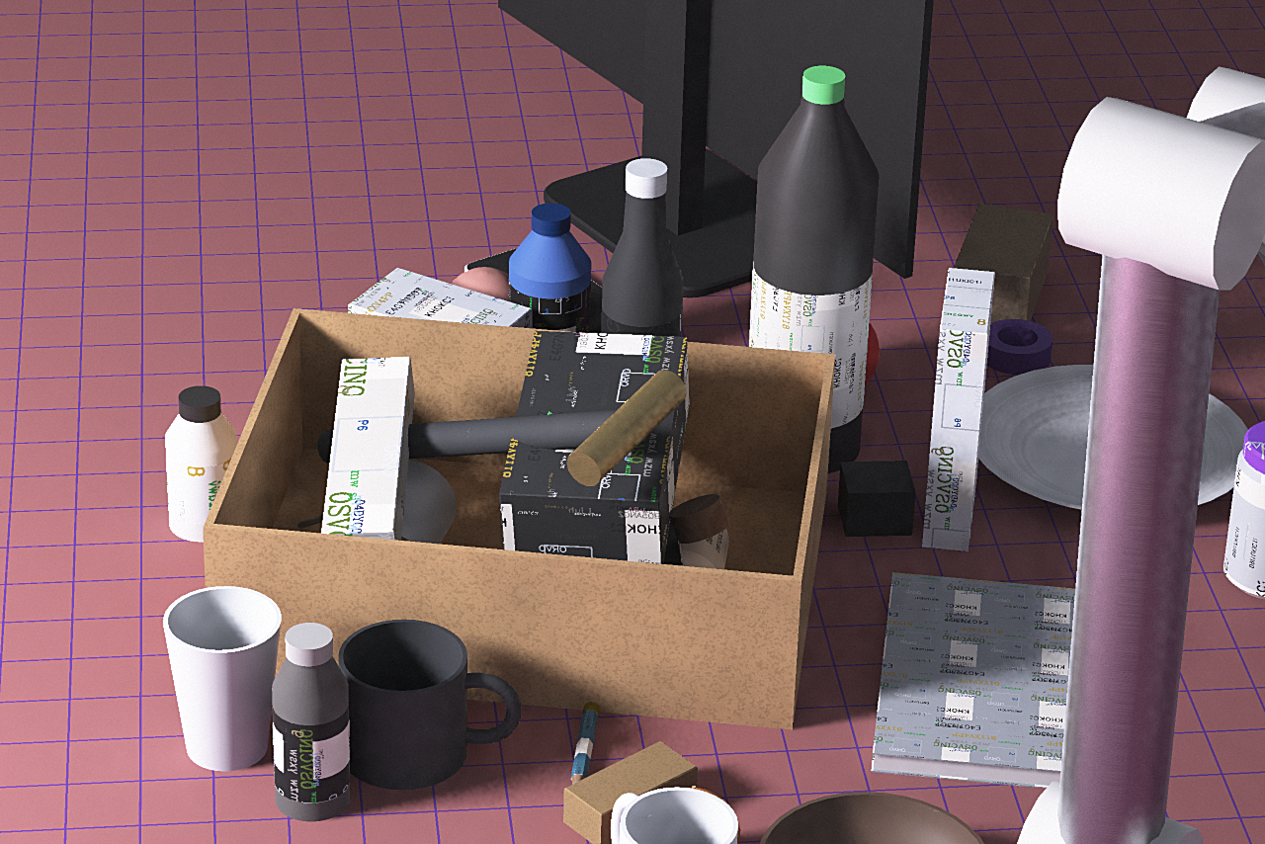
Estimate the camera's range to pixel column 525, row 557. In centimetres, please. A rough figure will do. Depth: 240 centimetres.
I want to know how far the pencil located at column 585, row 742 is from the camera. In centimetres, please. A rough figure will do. 241 centimetres or so.
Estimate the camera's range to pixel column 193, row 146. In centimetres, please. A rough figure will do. Depth: 316 centimetres.
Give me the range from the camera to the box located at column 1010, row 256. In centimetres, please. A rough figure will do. Roughly 291 centimetres.
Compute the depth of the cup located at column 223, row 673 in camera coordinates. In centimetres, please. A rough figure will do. Roughly 234 centimetres from the viewpoint.
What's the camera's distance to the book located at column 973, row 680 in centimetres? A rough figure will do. Somewhere near 248 centimetres.
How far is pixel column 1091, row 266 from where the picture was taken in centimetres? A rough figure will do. Its depth is about 301 centimetres.
